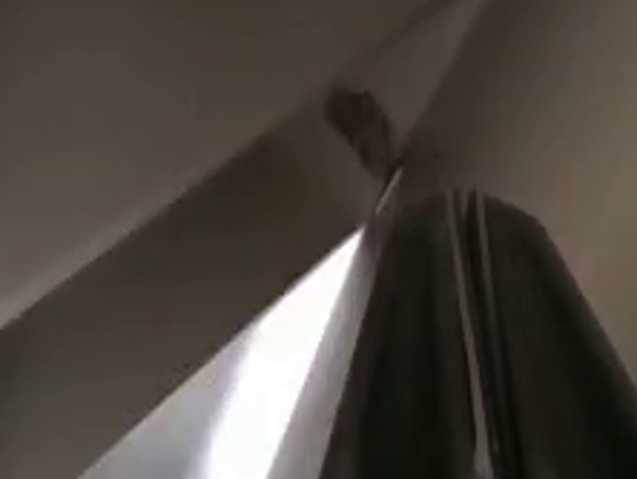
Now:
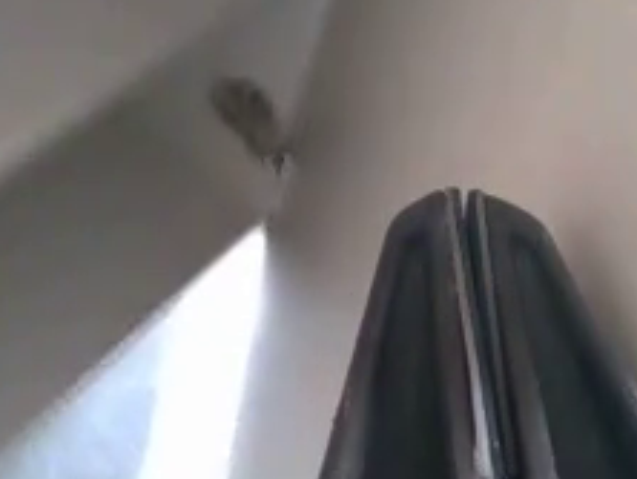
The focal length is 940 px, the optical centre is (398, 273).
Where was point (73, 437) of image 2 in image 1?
[160, 426]
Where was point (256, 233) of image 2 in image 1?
[355, 239]
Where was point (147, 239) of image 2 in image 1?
[254, 243]
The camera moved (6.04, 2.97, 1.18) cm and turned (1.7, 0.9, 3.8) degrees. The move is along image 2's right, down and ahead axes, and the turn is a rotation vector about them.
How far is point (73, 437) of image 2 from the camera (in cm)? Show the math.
Match in image 1: (160, 426)
Lens distortion: small
Without the rotation = (160, 426) rotated by (-1.7, -0.9, -3.8) degrees = (155, 472)
Disparity in x = 155 - 73 = 82 px
Pixels from centre = 155 - 398 = -243 px
Depth = (focal length * move right - pixels from centre * move ahead) / disparity = (940 * 6.04 - (-243) * 1.18) / 82 = (5677.6 - (-286.74)) / 82 = 5964.34 / 82 = 72.7 cm
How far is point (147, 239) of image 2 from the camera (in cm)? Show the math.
Match in image 1: (254, 243)
Lens distortion: small
Without the rotation = (254, 243) rotated by (-1.7, -0.9, -3.8) degrees = (238, 281)
Disparity in x = 238 - 147 = 91 px
Pixels from centre = 238 - 398 = -160 px
Depth = (focal length * move right - pixels from centre * move ahead) / disparity = (940 * 6.04 - (-160) * 1.18) / 91 = (5677.6 - (-188.8)) / 91 = 5866.4 / 91 = 64.5 cm
